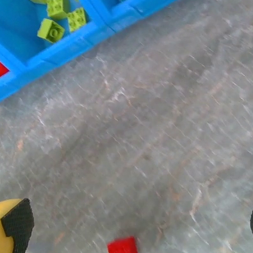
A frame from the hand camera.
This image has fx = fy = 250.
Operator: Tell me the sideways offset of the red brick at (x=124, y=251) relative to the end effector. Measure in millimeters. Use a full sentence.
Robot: Taken left-right from the claw, the red brick at (x=124, y=251) is located 21 millimeters to the left.
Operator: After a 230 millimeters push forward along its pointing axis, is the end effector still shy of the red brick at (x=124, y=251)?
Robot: No
